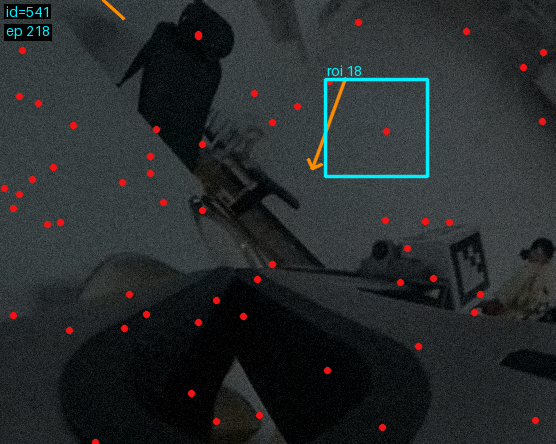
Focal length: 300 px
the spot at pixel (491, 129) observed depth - 2.66 metres
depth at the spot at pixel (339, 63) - 2.69 metres
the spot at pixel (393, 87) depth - 2.69 metres
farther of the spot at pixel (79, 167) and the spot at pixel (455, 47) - the spot at pixel (455, 47)
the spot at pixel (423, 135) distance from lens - 2.78 metres
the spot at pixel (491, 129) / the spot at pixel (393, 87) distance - 1.08 metres
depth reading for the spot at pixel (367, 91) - 2.73 metres
